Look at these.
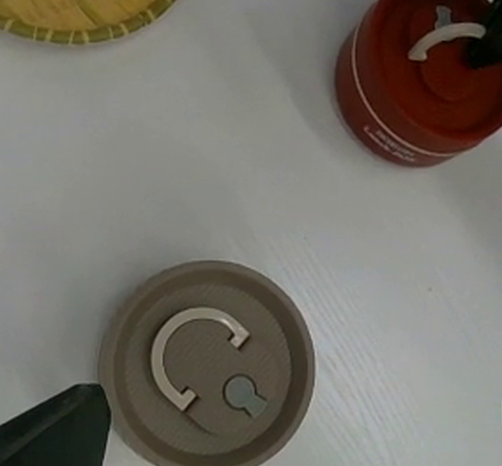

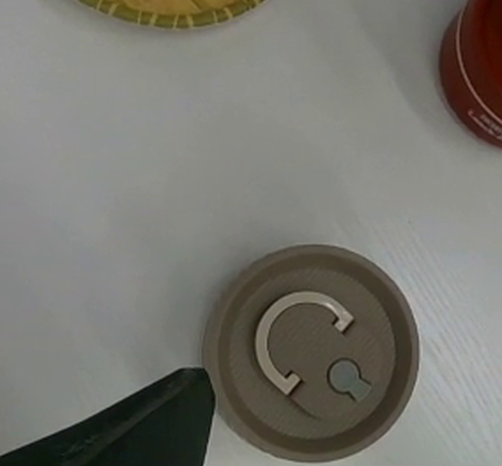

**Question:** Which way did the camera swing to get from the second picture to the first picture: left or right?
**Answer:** Right.

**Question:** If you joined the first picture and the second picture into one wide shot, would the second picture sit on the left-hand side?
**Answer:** Yes.

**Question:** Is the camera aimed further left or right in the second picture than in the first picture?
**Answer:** Left.

